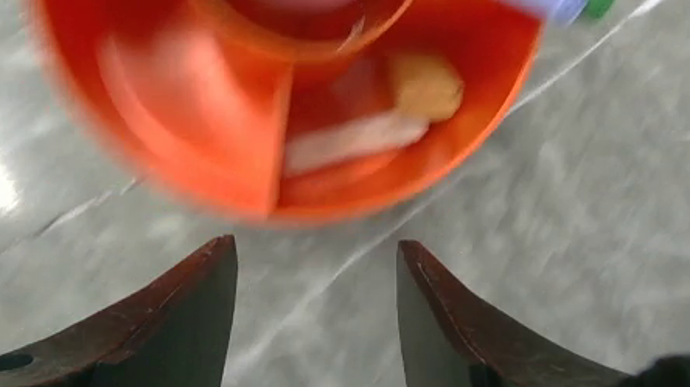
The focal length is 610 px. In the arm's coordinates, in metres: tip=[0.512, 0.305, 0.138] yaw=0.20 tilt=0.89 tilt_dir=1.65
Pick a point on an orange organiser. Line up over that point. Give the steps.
Orange organiser: at (193, 78)
Where the gripper would land: (285, 219)
Gap right in the image ≈ -0.038 m
Gap up in the image ≈ 0.057 m
Image right, in the arm's axes = (cos(yaw), sin(yaw)) = (cos(0.20), sin(0.20)) = (0.980, 0.199)
Image up, in the arm's axes = (-sin(yaw), cos(yaw)) = (-0.199, 0.980)
Move = gap right × image right + gap up × image up = -0.038 × (0.980, 0.199) + 0.057 × (-0.199, 0.980) = (-0.049, 0.048) m
Goal = tip + move = (0.512, 0.305) + (-0.049, 0.048) = (0.463, 0.353) m
Distance to move = √((-0.049)² + 0.048²) = 0.069 m
Lined up already (within 0.02 m)? 0.069 ≥ 0.02, so no
